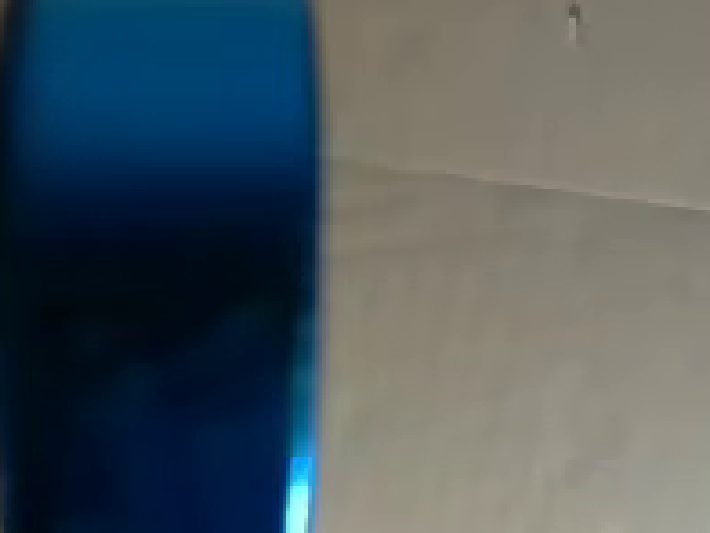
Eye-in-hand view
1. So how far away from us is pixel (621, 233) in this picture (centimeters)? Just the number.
88.4
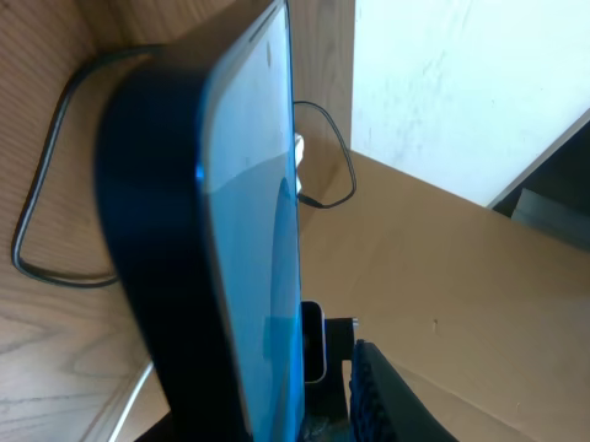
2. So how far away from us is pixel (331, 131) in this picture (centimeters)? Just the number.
81.2
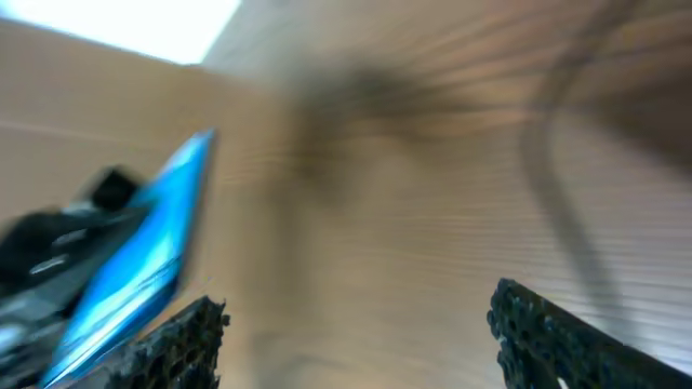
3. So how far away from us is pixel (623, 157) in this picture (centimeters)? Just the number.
14.8
